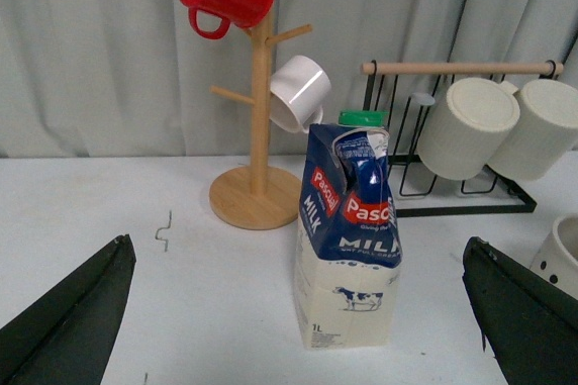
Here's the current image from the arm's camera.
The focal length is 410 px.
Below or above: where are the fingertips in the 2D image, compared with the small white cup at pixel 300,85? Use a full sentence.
In the 2D image, the fingertips are below the small white cup at pixel 300,85.
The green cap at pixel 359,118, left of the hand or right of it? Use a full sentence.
The lateral correction needed for the green cap at pixel 359,118 is to the right.
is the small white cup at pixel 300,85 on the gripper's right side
Yep
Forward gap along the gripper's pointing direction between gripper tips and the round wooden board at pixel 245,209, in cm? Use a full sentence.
The remaining forward travel before the fingers are even with the round wooden board at pixel 245,209 is 31.1 centimeters.
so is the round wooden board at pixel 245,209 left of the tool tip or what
Yep
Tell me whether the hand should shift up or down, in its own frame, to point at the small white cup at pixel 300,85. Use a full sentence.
In the gripper's frame, pointing straight at the small white cup at pixel 300,85 requires the gripper to move down.
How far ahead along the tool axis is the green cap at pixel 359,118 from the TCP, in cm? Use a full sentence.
The axial distance from the jaws to the green cap at pixel 359,118 is 17.9 centimeters.
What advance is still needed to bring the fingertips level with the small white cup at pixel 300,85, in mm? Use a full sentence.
Ignoring sideways offset, the small white cup at pixel 300,85 is ahead of the fingertips along the tool axis by 356 millimeters.
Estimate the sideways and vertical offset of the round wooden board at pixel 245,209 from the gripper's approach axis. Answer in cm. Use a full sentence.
The alignment correction needed for the round wooden board at pixel 245,209 in the tool frame is 2.0 centimeters to the left and 23.1 centimeters down.
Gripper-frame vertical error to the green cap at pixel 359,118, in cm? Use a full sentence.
The up/down move of the end effector in its own frame that lines it up with the green cap at pixel 359,118 is 5.0 centimeters down.
